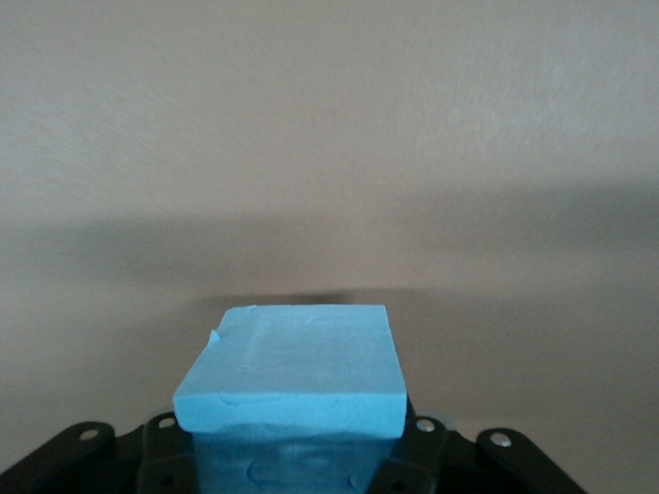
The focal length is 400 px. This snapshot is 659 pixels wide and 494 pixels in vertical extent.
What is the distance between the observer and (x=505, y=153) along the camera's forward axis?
17.9 centimetres

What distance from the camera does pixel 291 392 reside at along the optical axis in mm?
107

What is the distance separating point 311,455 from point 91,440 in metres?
0.058

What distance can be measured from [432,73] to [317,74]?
0.050 meters

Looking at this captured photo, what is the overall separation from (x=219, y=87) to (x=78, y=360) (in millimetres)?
155

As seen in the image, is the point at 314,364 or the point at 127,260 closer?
the point at 314,364

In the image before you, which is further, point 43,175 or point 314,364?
point 43,175

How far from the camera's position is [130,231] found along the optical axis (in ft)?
0.626

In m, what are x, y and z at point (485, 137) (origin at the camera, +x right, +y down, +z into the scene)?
(0.069, -0.051, 0.178)

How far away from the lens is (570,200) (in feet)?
0.598

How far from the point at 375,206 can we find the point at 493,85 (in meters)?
0.073

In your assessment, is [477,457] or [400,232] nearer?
[477,457]

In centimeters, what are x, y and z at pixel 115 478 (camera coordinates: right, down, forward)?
(-5.6, 5.9, 10.3)

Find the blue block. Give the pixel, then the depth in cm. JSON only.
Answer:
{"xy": [299, 371], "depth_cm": 11.7}

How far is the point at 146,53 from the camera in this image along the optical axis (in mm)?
175

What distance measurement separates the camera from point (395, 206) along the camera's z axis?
18.5 cm

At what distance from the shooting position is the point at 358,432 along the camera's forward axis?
110 millimetres

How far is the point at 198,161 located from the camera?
0.601 feet
